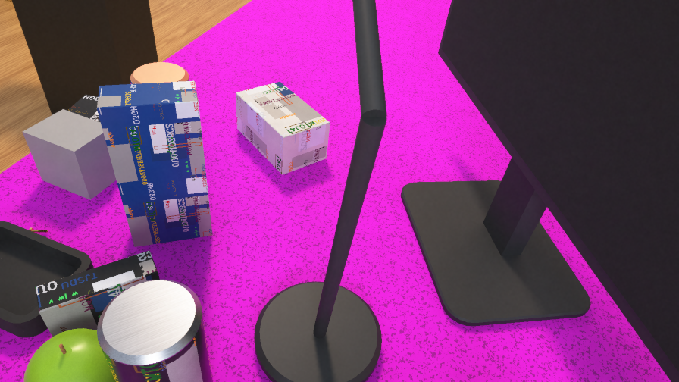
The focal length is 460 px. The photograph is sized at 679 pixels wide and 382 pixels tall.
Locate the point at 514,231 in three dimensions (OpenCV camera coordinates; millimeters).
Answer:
(194, 45, 512)

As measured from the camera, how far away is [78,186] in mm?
542

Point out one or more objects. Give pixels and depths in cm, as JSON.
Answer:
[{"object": "monitor", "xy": [569, 148], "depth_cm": 40.4}, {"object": "box", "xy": [282, 126], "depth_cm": 59.8}, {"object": "block", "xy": [71, 153], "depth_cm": 50.7}]

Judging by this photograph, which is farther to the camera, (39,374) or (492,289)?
(492,289)

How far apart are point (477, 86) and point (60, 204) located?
20.31 inches

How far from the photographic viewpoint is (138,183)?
1.478 feet

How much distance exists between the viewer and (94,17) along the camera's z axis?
4.903 ft

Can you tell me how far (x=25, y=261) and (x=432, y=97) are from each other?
2.141 ft

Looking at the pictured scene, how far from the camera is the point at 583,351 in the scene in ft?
1.52

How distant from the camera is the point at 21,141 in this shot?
67.84 inches

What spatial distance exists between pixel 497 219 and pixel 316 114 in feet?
0.89

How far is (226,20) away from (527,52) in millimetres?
722

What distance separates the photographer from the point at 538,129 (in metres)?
0.45

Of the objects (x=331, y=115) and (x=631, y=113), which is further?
(x=331, y=115)

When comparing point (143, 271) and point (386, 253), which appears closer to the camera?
point (143, 271)

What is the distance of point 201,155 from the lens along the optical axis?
1.481 ft

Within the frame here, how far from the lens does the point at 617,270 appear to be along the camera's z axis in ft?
1.16

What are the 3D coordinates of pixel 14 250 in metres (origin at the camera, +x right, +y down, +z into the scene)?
(-0.338, 0.062, 0.479)
